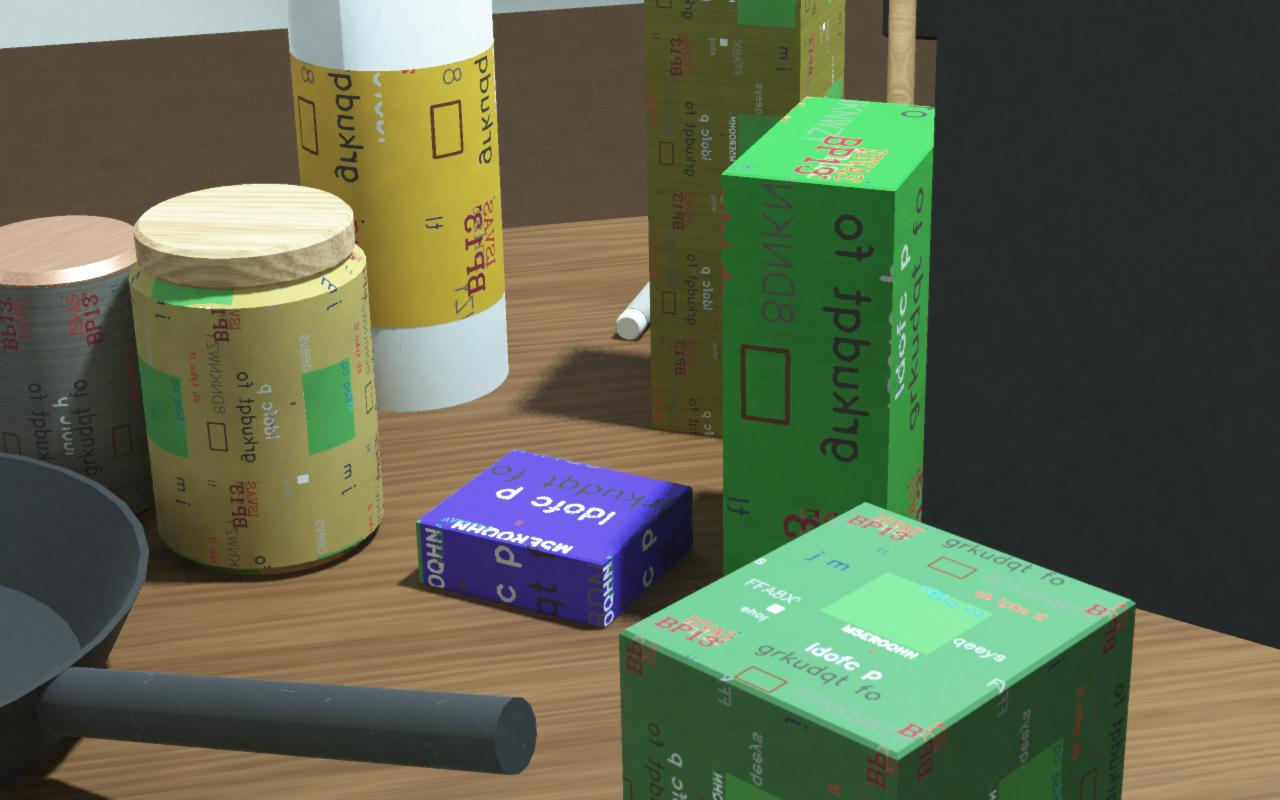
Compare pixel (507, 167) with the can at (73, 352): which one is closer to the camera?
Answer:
The can at (73, 352)
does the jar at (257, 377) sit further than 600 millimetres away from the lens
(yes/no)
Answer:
Yes
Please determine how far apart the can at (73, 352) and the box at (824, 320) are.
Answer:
Approximately 297 millimetres
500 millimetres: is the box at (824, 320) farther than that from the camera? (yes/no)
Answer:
Yes
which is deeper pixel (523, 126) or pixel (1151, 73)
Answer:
Pixel (523, 126)
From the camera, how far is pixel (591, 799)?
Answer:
Approximately 726 millimetres
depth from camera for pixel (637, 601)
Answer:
Approximately 846 millimetres
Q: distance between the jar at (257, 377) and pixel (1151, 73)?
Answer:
Approximately 372 millimetres
